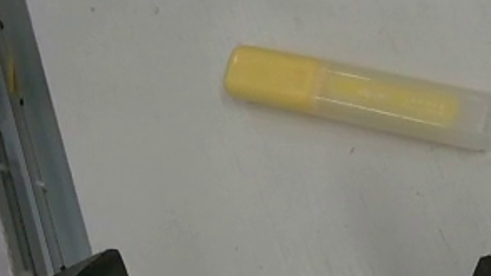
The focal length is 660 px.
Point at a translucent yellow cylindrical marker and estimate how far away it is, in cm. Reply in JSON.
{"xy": [435, 112], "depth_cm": 26.1}
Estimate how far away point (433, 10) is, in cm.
28.0
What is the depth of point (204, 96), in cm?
30.6
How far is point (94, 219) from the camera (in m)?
0.31
